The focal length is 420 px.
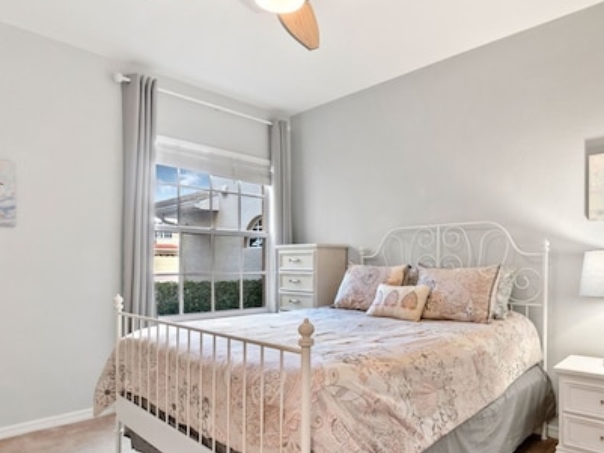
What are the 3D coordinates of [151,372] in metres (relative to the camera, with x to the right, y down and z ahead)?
(-0.73, 0.73, 2.14)

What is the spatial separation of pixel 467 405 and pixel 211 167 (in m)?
3.18

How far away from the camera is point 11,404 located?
305 centimetres

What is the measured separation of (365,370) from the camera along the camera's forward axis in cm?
148

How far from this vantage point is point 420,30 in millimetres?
2995

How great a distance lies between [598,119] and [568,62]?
45cm

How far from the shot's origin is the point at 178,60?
3.67 meters

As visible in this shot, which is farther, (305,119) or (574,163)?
(305,119)

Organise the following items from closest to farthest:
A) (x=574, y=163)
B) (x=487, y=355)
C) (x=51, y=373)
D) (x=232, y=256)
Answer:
1. (x=487, y=355)
2. (x=574, y=163)
3. (x=51, y=373)
4. (x=232, y=256)

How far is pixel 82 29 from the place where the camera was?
3286mm

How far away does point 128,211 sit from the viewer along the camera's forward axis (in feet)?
11.7

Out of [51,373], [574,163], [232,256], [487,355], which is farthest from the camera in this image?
[232,256]

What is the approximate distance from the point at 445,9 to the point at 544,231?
62.5 inches

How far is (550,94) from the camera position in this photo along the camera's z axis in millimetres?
2763

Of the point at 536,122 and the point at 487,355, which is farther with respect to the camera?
the point at 536,122

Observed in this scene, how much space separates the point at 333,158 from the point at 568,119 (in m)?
2.20

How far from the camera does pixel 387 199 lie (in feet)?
12.4

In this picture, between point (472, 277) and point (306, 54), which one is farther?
point (306, 54)

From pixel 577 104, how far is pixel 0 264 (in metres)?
3.98

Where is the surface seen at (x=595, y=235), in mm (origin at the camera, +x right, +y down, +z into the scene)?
(1855, 54, 2451)

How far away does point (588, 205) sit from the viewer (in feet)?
8.19

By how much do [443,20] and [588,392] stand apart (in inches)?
97.2

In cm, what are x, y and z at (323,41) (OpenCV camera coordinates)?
(18, -134, 321)
